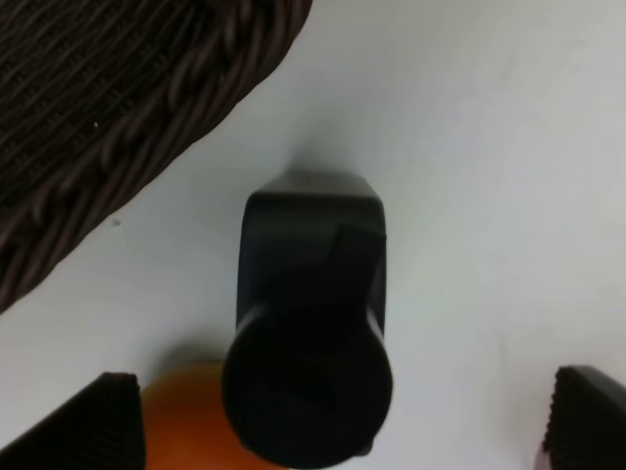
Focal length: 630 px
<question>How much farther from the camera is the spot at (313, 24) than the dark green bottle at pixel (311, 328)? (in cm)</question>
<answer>12.0</answer>
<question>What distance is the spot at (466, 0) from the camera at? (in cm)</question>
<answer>24.9</answer>
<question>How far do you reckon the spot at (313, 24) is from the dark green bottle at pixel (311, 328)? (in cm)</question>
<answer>15.9</answer>
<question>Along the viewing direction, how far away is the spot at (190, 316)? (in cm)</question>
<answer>28.6</answer>
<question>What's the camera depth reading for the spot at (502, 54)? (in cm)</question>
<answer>25.2</answer>
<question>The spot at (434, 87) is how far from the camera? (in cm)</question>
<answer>25.7</answer>
